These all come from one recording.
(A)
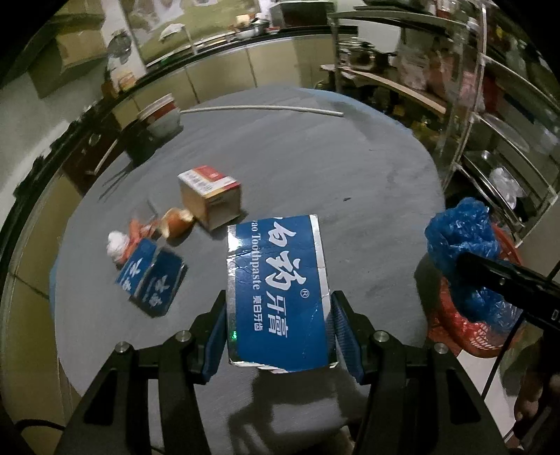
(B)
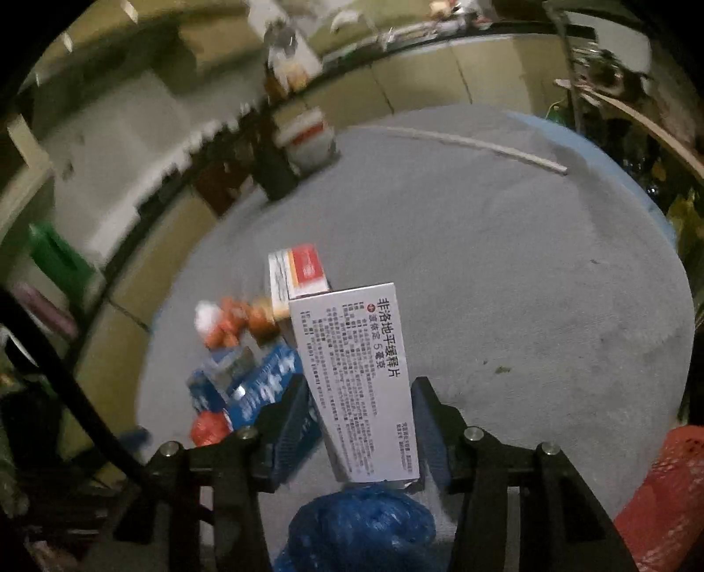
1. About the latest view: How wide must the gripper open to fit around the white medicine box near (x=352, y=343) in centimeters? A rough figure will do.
4 cm.
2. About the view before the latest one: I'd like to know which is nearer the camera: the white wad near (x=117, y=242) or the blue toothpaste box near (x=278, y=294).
The blue toothpaste box.
